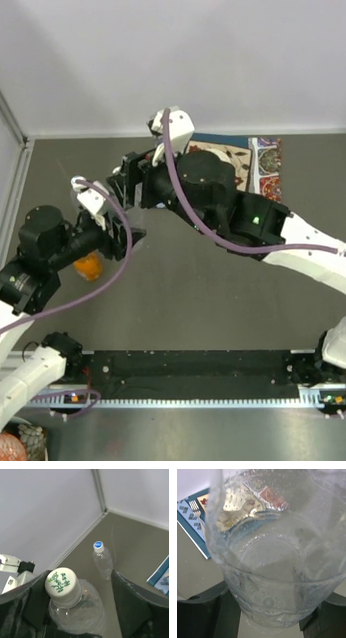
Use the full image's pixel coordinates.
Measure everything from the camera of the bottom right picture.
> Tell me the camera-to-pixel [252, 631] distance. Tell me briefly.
That's 36.9 cm.
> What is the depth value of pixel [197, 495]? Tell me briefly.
It's about 59.4 cm away.
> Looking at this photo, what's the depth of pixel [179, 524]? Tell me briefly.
About 52.5 cm from the camera.
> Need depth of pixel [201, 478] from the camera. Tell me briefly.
Roughly 60.6 cm.
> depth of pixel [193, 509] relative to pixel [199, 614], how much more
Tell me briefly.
I'd say 49.9 cm.
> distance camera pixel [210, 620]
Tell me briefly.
I'd say 6.7 cm.
